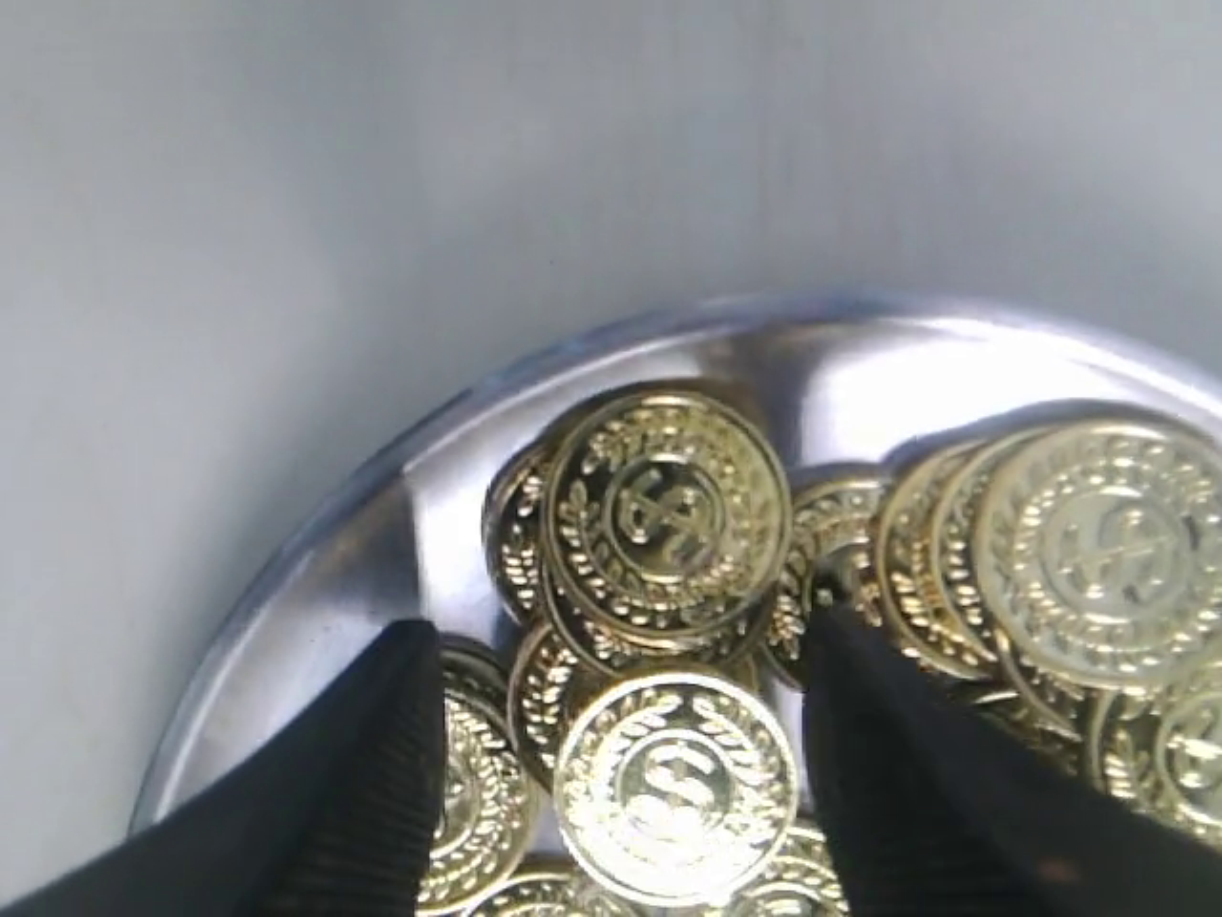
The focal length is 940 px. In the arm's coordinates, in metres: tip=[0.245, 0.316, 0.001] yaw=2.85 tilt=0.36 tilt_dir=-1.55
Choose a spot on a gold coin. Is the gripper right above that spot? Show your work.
Gold coin: at (1096, 545)
Going straight down, the gripper lands at: (624, 669)
Gap right in the image ≈ 0.061 m
Gap up in the image ≈ 0.019 m
Image right, in the arm's axes = (cos(yaw), sin(yaw)) = (cos(2.85), sin(2.85)) = (-0.958, 0.287)
Image up, in the arm's axes = (-sin(yaw), cos(yaw)) = (-0.287, -0.958)
Move = gap right · image right + gap up · image up = 0.061 · (-0.958, 0.287) + 0.019 · (-0.287, -0.958) = (-0.064, -0.001) m
New position = tip + move = (0.245, 0.316) + (-0.064, -0.001) = (0.181, 0.315) m
Distance to move = √((-0.064)² + (-0.001)²) = 0.064 m
Lined up (within 0.02 m)? 0.064 ≥ 0.02, so no
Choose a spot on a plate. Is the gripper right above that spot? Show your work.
Plate: at (860, 377)
Going straight down, the gripper lands at: (624, 669)
Gap right in the image ≈ 0.032 m
Gap up in the image ≈ 0.041 m
Image right, in the arm's axes = (cos(yaw), sin(yaw)) = (cos(2.85), sin(2.85)) = (-0.958, 0.287)
Image up, in the arm's axes = (-sin(yaw), cos(yaw)) = (-0.287, -0.958)
Move = gap right · image right + gap up · image up = 0.032 · (-0.958, 0.287) + 0.041 · (-0.287, -0.958) = (-0.042, -0.030) m
New position = tip + move = (0.245, 0.316) + (-0.042, -0.030) = (0.203, 0.286) m
Distance to move = √((-0.042)² + (-0.030)²) = 0.052 m
Lined up (within 0.02 m)? 0.052 ≥ 0.02, so no
